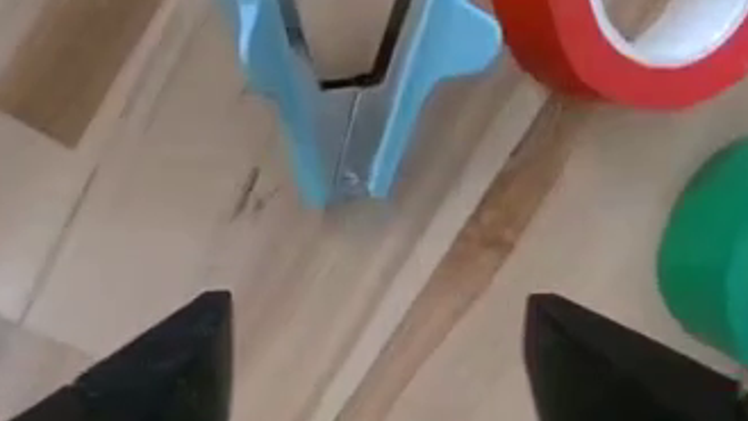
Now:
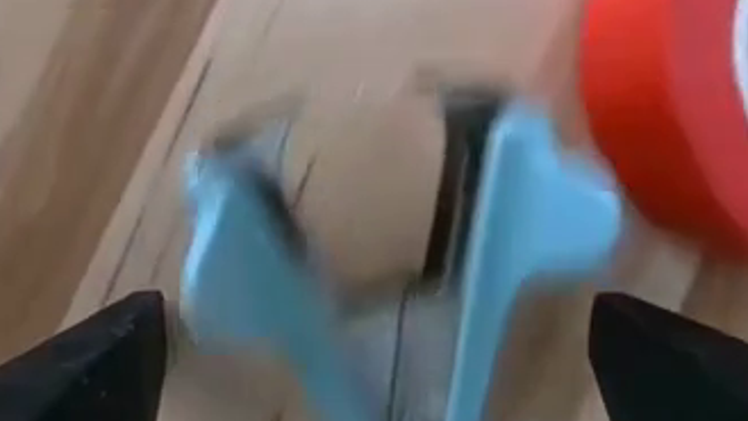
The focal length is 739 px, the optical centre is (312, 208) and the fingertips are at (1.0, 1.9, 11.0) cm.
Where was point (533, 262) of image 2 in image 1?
[443, 71]
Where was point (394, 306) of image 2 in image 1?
[352, 88]
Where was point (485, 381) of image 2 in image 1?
[402, 147]
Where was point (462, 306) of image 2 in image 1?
[395, 95]
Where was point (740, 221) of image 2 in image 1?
[577, 69]
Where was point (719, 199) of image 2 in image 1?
[566, 52]
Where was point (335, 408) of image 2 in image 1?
[304, 154]
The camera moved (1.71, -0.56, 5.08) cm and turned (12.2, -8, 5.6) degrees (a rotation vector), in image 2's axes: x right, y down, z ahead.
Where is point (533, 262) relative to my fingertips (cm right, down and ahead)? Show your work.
Match in image 1: (443, 71)
Lens distortion: small
With the camera's turn undone = (443, 71) rotated by (-12.2, 8, -5.6) degrees = (543, 211)
Parallax in y = 211 - 262 = -51 px
Pixels from centre = 211 - 208 = 3 px
Depth = (focal length * move down - pixels from centre * move ahead) / parallax = (739 * (-0.56) - 3 * 5.08) / (-51) = (-413.84 - 15.24) / (-51) = -429.08 / (-51) = 8.4 cm
Right of the camera = (x - centre x) * depth / focal length = (533 - 312) * 8.4 / 739 = 2.5 cm
Down from the camera = (y - centre y) * depth / focal length = (262 - 208) * 8.4 / 739 = 0.6 cm
From the fingertips = (right, down, depth) - fingertips = (2.5, 0.6, 8.4) - (1.0, 1.9, 11.0) = (1.5, -1.3, -2.6) cm
Between the fingers? no
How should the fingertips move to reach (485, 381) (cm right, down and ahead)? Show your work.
Match in image 1: (402, 147)
Lens distortion: small
With the camera's turn undone = (402, 147) rotated by (-12.2, 8, -5.6) degrees = (511, 292)
Parallax in y = 292 - 381 = -89 px
Pixels from centre = 292 - 208 = 84 px
Depth = (focal length * move down - pixels from centre * move ahead) / parallax = (739 * (-0.56) - 84 * 5.08) / (-89) = (-413.84 - 426.72) / (-89) = -840.56 / (-89) = 9.4 cm
Right of the camera = (x - centre x) * depth / focal length = (485 - 312) * 9.4 / 739 = 2.2 cm
Down from the camera = (y - centre y) * depth / focal length = (381 - 208) * 9.4 / 739 = 2.2 cm
From the fingertips = (right, down, depth) - fingertips = (2.2, 2.2, 9.4) - (1.0, 1.9, 11.0) = (1.2, 0.3, -1.6) cm
Between the fingers? yes
